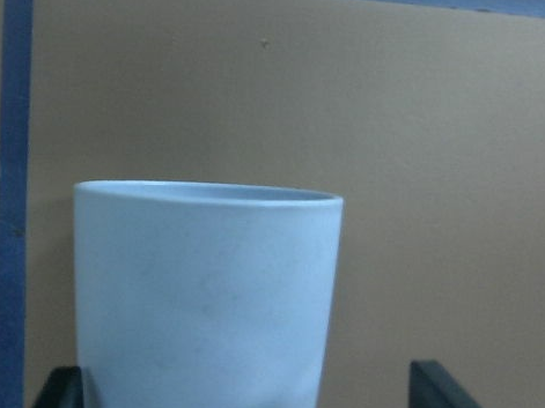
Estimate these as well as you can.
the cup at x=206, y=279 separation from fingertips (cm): 4.0
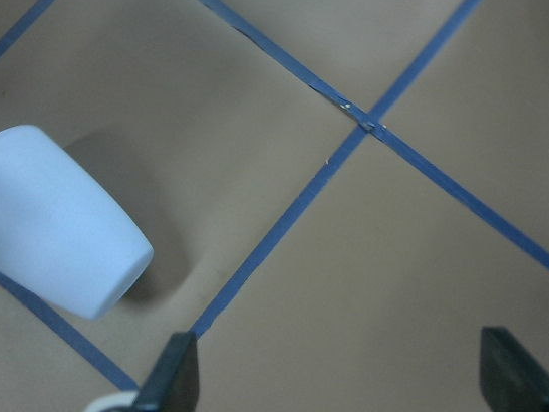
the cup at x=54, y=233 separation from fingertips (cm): 18.0
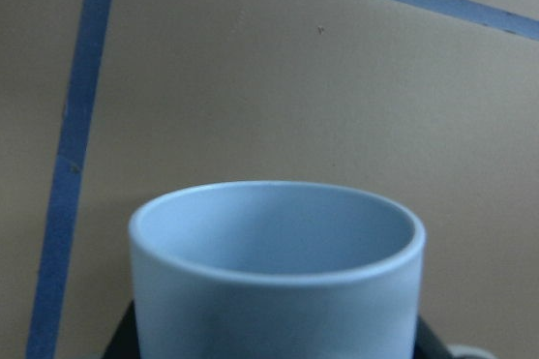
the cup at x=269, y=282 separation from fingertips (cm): 5.6
